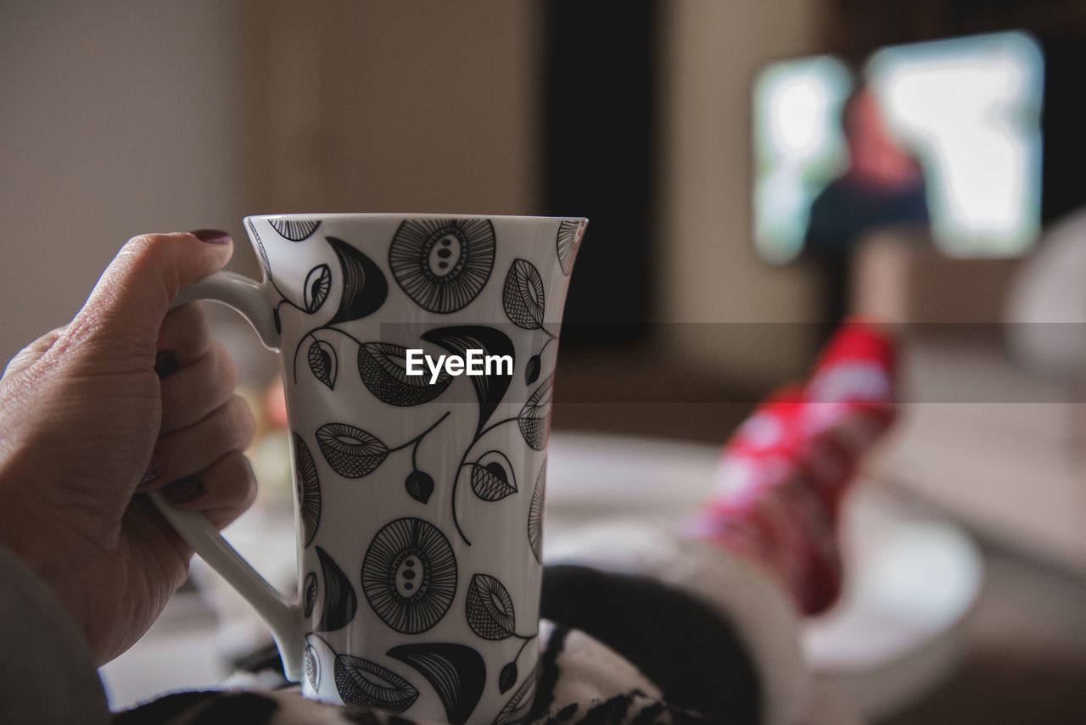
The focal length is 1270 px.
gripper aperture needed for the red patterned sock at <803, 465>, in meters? About 0.084m
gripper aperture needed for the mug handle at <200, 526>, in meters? About 0.016m
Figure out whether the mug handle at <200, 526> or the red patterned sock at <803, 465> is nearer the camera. The mug handle
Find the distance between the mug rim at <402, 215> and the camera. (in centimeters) About 33.1cm
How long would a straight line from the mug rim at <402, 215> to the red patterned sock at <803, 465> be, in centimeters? About 55.9cm
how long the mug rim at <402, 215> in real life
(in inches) About 3.5in
